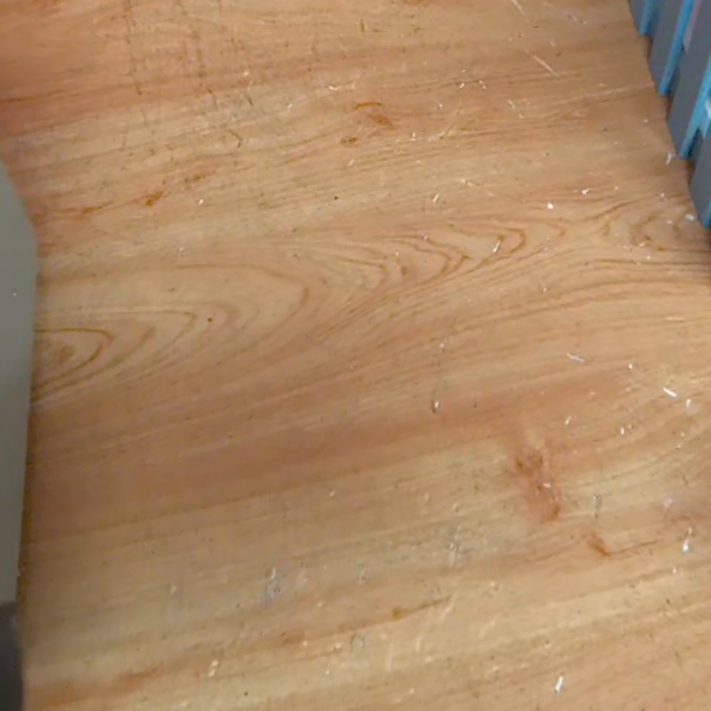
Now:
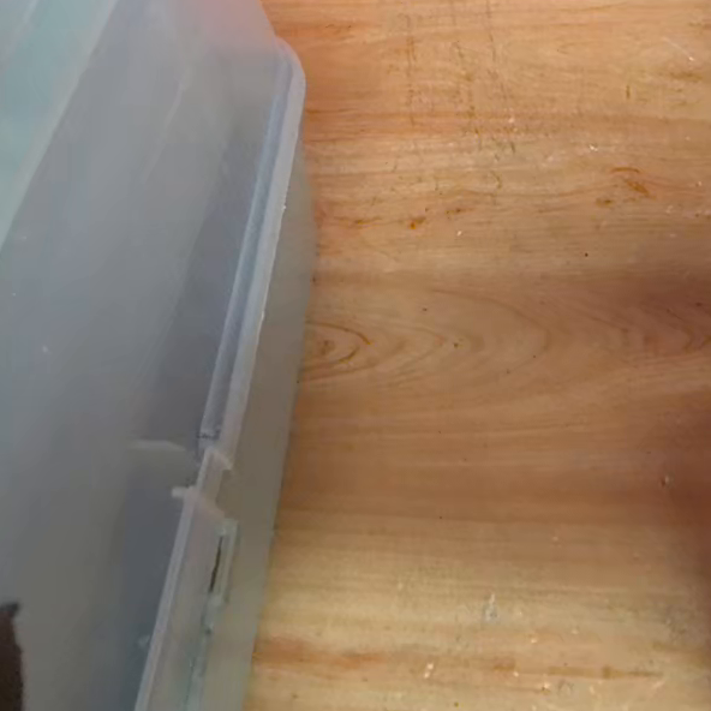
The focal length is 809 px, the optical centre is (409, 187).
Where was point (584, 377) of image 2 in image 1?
[345, 323]
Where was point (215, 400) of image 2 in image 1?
out of view
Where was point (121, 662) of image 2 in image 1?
out of view
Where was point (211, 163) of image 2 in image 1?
out of view
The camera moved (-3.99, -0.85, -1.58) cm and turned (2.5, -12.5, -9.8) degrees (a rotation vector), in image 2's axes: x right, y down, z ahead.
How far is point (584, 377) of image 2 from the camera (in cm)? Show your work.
In image 1: (345, 323)
Lens distortion: small, but non-square pixels can throw off triangulation
Estimated depth ≈ 35.6 cm
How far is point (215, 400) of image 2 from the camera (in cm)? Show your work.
In image 1: out of view, so can't triangulate
Estimated depth ≈ 24.3 cm
